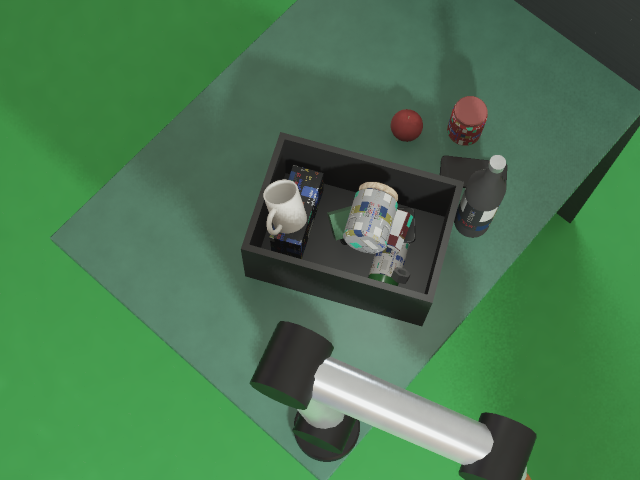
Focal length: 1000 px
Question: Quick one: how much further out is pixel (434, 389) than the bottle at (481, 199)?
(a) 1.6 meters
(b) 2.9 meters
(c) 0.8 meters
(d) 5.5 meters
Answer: (c) 0.8 meters

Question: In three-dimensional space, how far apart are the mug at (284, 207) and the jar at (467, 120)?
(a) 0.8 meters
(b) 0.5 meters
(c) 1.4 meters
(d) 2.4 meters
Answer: (b) 0.5 meters

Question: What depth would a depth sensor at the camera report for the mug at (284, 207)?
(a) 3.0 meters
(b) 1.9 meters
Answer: (b) 1.9 meters

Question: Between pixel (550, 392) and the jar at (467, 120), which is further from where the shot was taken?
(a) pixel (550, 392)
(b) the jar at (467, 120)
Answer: (a) pixel (550, 392)

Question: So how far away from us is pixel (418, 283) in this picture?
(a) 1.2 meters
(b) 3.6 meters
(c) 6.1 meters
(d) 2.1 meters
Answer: (d) 2.1 meters

